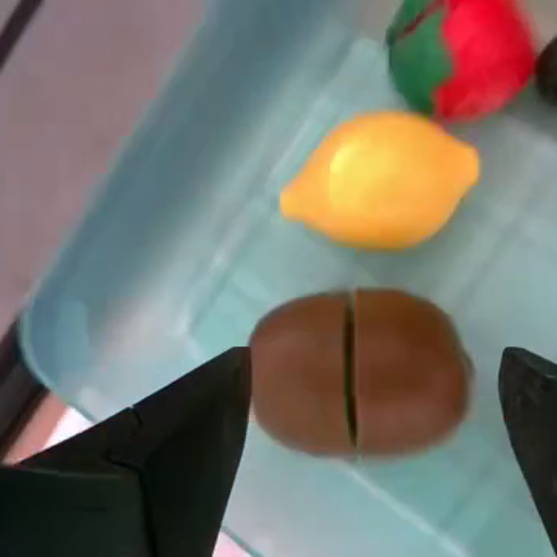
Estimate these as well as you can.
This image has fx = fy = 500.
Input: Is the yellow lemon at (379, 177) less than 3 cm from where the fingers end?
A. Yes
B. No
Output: B.
